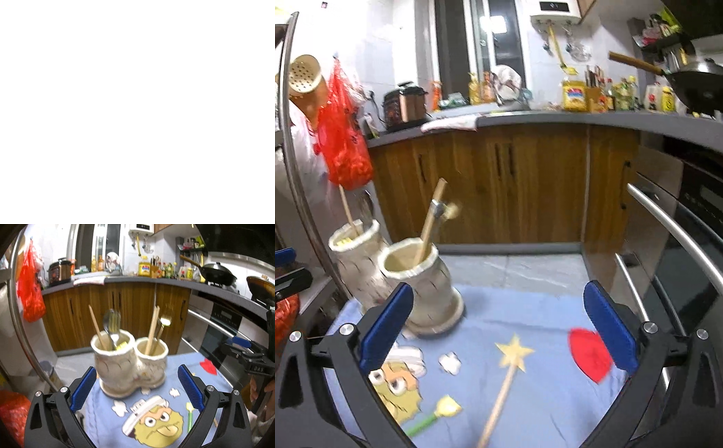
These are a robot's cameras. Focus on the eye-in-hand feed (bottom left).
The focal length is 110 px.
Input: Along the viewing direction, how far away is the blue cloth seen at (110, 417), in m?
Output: The blue cloth seen at (110, 417) sits about 0.193 m away.
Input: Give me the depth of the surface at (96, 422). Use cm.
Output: 17.3 cm from the camera.
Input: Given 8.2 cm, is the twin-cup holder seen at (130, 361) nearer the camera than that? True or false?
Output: false
